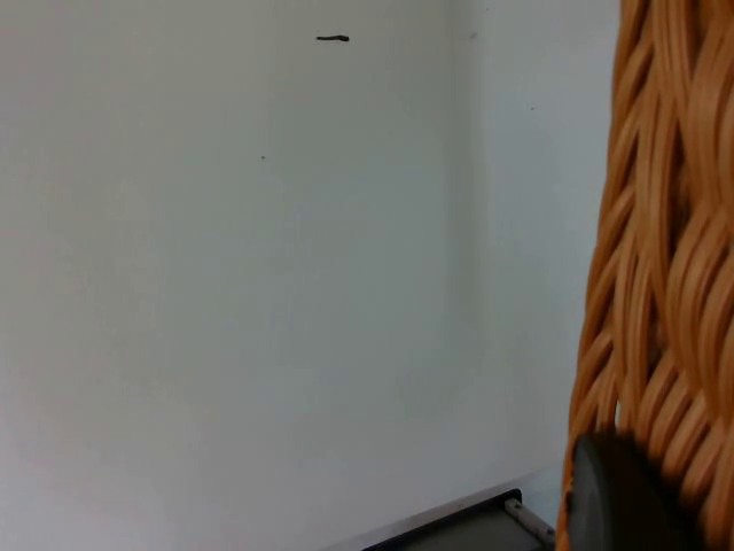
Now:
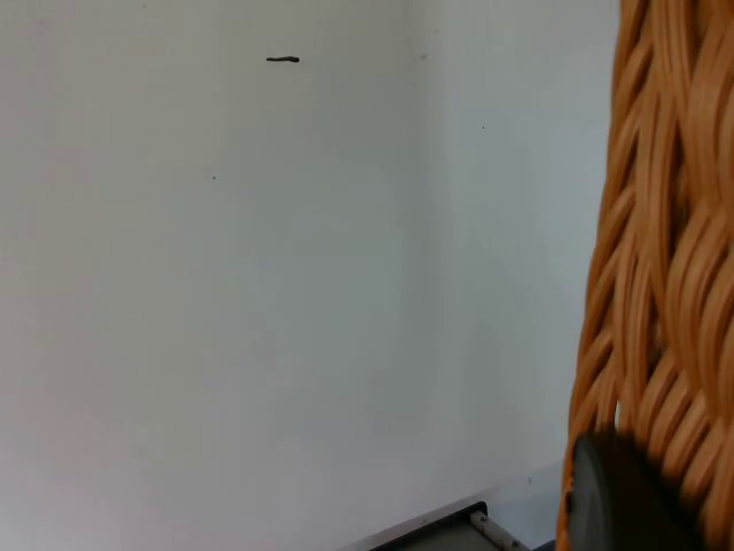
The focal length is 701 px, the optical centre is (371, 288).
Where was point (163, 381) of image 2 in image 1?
[207, 357]
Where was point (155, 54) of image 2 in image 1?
[207, 30]
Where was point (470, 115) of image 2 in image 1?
[518, 97]
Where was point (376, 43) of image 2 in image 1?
[425, 22]
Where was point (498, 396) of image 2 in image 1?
[536, 383]
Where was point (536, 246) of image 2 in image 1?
[580, 232]
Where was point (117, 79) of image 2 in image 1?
[169, 55]
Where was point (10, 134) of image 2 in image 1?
[65, 108]
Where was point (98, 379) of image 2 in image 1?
[144, 352]
